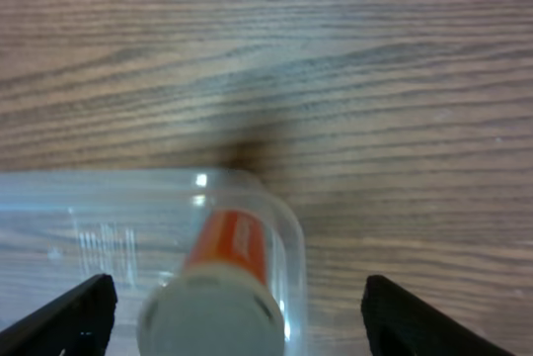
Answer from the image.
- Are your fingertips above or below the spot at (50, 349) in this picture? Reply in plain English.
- In the picture, the fingertips are above the spot at (50, 349).
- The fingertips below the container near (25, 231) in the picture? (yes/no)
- Yes.
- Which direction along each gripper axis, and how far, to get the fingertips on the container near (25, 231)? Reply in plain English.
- In the tool frame, the offset from the fingertips to the container near (25, 231) is 14.9 centimeters left, 5.8 centimeters down and 11.6 centimeters forward.
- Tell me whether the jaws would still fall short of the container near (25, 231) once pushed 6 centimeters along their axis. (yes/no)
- Yes.
